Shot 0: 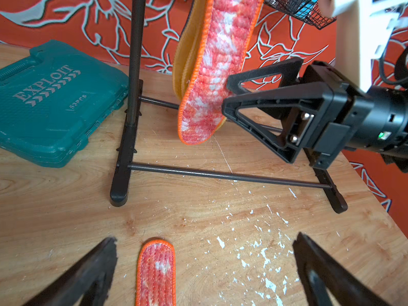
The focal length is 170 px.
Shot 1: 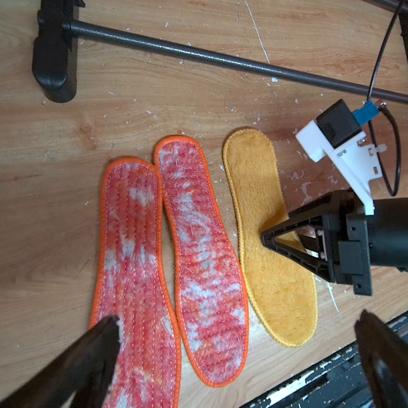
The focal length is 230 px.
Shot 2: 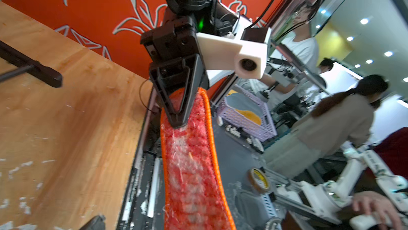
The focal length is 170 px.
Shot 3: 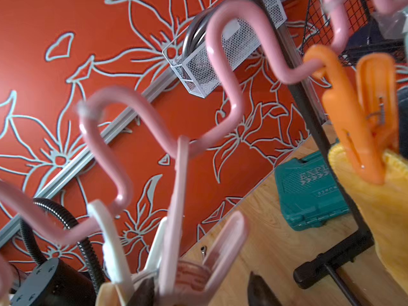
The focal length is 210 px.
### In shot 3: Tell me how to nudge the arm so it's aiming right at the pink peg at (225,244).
Right by 1.1 centimetres / up by 0.8 centimetres

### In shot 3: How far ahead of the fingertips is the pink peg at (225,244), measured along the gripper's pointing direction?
1.6 centimetres

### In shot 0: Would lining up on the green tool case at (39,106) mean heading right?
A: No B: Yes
A

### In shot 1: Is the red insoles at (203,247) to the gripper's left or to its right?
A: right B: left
B

